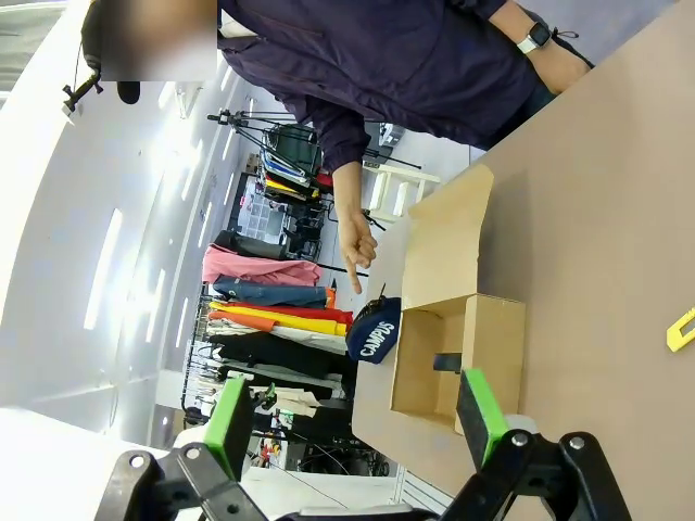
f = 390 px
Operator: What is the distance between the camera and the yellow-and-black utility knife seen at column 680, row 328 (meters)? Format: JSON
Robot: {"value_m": 0.26}
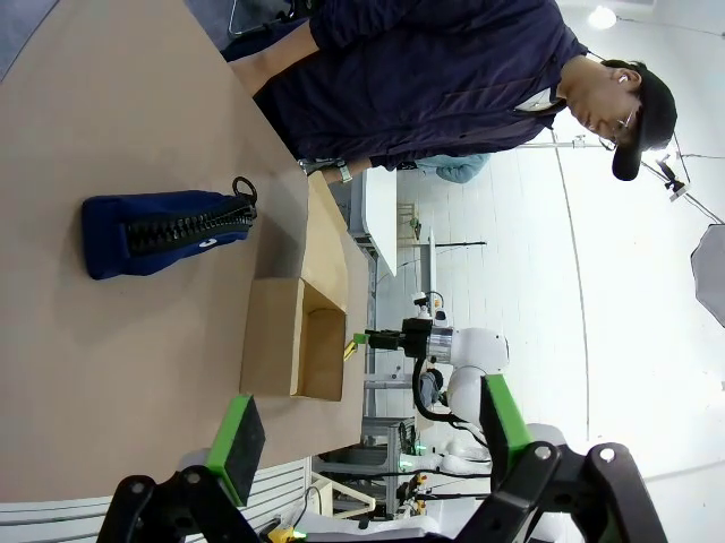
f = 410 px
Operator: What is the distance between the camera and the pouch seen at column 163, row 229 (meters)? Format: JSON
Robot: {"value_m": 0.32}
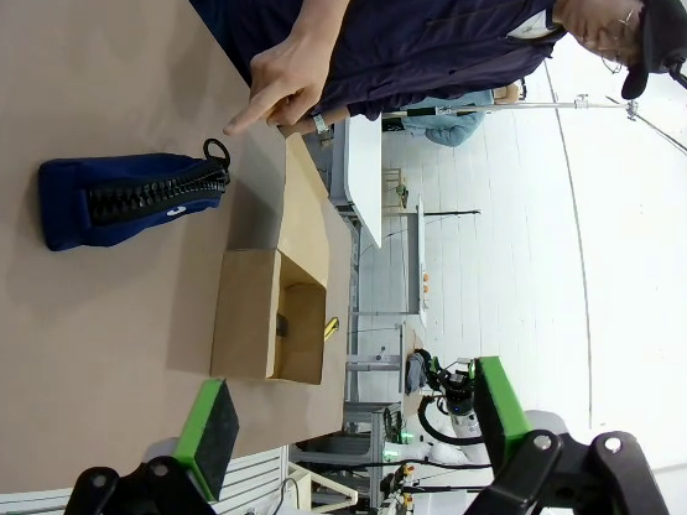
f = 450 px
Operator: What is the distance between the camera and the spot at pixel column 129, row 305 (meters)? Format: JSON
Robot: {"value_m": 0.44}
